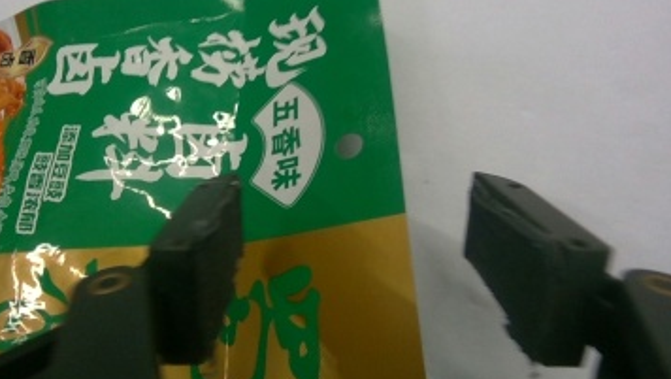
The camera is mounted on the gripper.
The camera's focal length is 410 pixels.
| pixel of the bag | (204, 95) |
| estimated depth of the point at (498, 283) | 0.083 m. |
